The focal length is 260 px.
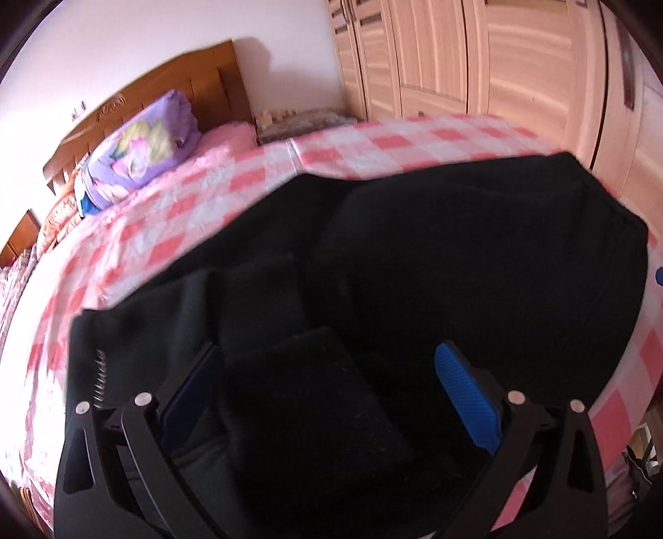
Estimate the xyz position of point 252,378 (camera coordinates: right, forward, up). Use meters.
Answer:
(-0.036, 0.108, -0.047)

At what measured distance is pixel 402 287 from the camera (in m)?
0.14

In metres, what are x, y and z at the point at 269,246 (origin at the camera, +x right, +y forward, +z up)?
(-0.045, 0.187, 0.020)

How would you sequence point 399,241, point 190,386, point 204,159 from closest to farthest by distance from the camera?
point 190,386
point 399,241
point 204,159

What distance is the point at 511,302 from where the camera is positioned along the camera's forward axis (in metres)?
0.12

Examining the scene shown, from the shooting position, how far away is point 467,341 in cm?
11.9

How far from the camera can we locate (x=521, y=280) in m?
0.13

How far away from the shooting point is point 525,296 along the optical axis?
12.4 cm

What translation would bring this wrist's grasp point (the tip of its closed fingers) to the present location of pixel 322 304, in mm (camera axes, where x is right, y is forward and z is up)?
(-5, 12, 18)

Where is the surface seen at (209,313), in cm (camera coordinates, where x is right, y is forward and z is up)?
(-7.0, 13.6, -2.2)

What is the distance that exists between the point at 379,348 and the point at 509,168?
0.732 feet

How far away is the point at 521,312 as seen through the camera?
0.390ft

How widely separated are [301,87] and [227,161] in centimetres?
141.5

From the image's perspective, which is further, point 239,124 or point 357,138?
point 239,124

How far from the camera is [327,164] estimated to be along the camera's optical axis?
297 millimetres

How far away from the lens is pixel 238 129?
1.09 meters

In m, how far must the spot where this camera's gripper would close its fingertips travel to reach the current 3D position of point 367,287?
0.04

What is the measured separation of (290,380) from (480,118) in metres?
0.56

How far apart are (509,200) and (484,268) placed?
0.08 metres

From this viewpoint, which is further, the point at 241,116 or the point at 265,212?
the point at 241,116

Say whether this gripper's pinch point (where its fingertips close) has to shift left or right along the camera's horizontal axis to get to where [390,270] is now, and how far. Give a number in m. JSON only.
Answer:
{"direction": "right", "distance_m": 0.036}

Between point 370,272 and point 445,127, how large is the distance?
13.79 inches

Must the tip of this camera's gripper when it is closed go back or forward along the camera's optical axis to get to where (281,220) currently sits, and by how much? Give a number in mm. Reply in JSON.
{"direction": "forward", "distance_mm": 67}

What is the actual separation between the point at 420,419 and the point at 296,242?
0.455 ft

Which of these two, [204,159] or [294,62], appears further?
[294,62]

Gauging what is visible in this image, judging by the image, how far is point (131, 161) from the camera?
0.76 m

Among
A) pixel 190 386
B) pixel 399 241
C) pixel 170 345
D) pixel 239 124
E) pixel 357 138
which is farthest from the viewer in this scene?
pixel 239 124
